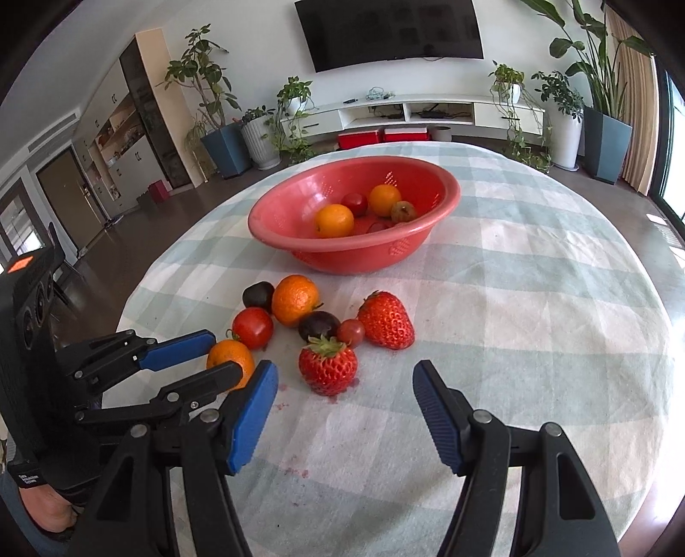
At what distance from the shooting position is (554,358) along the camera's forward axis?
134 millimetres

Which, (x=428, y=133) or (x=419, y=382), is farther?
(x=428, y=133)

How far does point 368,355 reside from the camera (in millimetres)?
175

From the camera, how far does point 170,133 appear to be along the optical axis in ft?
7.096

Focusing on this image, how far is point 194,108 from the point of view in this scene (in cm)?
221.2

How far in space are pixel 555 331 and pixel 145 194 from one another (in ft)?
14.787

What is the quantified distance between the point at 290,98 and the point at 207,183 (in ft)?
5.078

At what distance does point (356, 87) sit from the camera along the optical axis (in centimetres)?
196.7

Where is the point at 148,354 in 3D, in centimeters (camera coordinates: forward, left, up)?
(13.8, 13.1, -3.9)

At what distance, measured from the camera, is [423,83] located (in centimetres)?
177.8

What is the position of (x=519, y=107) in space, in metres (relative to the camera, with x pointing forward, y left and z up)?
(1.252, -1.333, 1.431)

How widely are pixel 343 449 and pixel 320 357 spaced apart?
6.0cm

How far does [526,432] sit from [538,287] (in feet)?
0.503

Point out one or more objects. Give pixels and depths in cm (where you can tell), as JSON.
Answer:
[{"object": "tomato", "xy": [251, 328], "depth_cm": 19.0}, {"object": "red colander bowl", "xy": [273, 231]}, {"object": "small red fruit", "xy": [350, 331], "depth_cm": 16.3}]

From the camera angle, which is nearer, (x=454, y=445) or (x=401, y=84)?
(x=454, y=445)

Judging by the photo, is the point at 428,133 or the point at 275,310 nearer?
the point at 275,310

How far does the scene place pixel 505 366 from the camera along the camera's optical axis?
14.3 cm

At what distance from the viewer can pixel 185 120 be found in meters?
2.241
